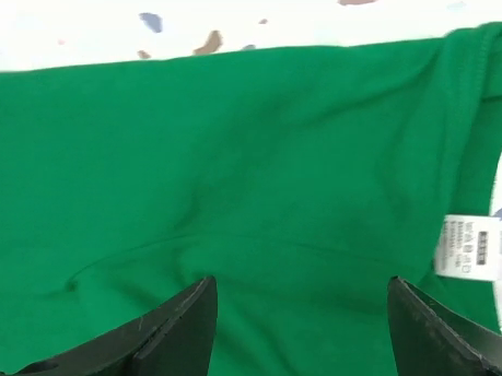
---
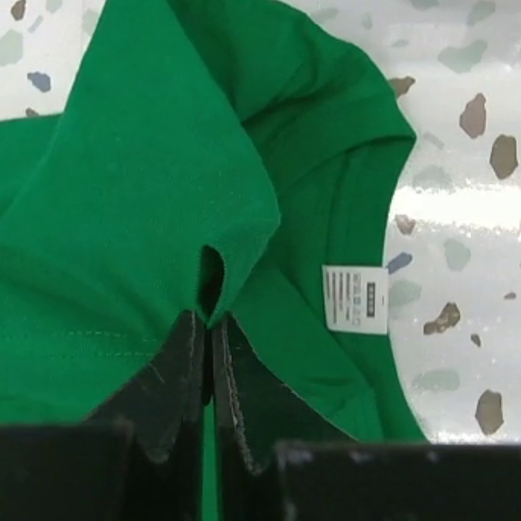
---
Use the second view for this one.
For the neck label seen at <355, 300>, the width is 3 cm.
